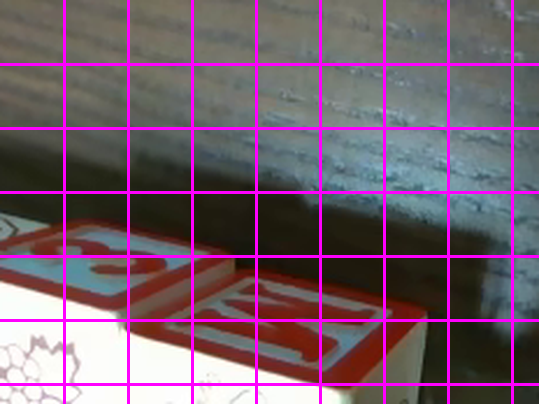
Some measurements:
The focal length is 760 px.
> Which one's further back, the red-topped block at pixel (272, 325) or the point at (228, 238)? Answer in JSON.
{"result": "point at (228, 238)"}
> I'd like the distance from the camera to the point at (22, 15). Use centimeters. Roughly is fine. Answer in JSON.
{"result_cm": 13}
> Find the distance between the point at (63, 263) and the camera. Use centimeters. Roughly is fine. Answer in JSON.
{"result_cm": 10}
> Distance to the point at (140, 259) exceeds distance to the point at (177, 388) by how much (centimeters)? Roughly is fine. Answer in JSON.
{"result_cm": 2}
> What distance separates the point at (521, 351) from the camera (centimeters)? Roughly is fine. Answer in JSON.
{"result_cm": 10}
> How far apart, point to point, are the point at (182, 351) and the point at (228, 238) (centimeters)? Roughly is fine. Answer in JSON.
{"result_cm": 3}
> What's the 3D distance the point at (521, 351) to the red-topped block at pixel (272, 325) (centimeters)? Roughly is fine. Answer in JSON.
{"result_cm": 3}
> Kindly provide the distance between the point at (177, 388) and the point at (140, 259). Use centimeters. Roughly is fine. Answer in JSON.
{"result_cm": 3}
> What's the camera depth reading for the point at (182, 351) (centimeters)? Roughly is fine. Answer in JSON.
{"result_cm": 8}
